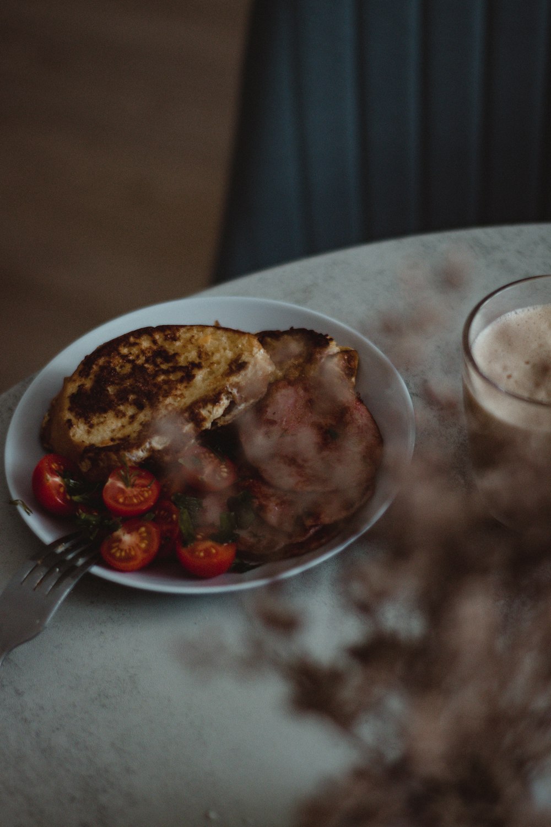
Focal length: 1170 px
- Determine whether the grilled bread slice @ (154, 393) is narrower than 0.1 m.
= Yes.
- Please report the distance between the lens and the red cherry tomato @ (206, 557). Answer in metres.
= 0.577
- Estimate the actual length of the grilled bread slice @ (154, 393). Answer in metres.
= 0.137
